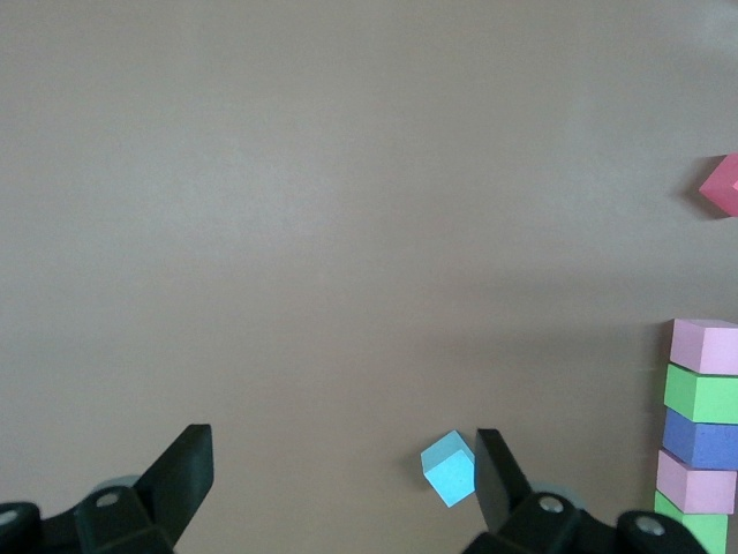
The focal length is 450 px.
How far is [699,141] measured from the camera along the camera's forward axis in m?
0.59

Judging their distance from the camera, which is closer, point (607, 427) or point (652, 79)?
point (652, 79)

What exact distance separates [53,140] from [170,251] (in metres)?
0.22

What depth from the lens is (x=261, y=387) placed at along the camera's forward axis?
0.64m

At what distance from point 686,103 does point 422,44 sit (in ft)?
1.18

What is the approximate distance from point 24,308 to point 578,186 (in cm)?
79.7

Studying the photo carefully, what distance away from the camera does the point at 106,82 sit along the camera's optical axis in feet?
1.97

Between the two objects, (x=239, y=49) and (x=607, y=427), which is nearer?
(x=239, y=49)

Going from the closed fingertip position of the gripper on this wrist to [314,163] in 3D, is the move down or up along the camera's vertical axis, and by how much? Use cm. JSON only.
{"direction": "up", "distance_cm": 22.3}

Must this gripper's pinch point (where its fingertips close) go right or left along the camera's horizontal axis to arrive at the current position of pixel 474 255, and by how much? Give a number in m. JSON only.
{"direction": "right", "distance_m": 0.150}

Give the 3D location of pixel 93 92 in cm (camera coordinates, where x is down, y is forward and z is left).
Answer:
(-25.7, 60.3, 37.9)

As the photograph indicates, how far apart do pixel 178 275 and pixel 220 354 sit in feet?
0.42

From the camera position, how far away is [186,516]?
0.427ft

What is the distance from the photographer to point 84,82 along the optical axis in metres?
0.60

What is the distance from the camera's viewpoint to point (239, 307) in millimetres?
630

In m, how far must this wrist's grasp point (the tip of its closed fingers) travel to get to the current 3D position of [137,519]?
0.07

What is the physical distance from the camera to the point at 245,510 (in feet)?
2.17

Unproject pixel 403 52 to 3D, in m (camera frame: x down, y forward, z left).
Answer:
(-0.303, 0.588, -0.040)

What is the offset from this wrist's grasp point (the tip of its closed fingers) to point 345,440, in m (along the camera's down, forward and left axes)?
(0.167, 0.483, 0.029)

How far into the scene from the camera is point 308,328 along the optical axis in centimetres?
63.1

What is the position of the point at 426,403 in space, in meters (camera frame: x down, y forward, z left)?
(0.173, 0.638, -0.076)

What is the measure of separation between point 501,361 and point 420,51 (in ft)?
1.43

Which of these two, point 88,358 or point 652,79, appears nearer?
point 652,79

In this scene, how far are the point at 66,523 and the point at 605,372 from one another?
66.1cm

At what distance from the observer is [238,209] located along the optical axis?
0.61 metres
